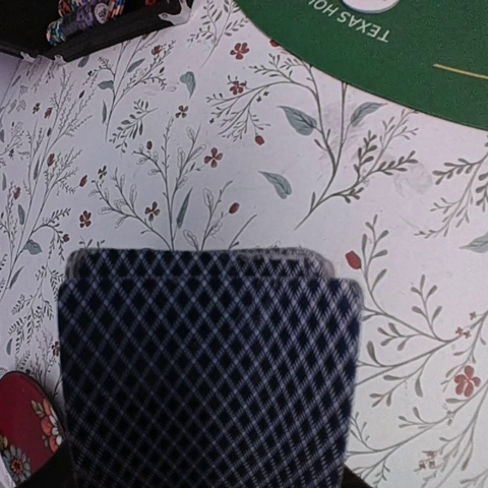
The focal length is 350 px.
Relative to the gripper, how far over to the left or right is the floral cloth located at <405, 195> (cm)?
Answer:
11.7 centimetres right.
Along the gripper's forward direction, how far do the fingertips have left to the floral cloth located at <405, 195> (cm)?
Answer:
About 10.1 centimetres.
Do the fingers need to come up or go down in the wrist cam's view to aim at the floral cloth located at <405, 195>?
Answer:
Up.
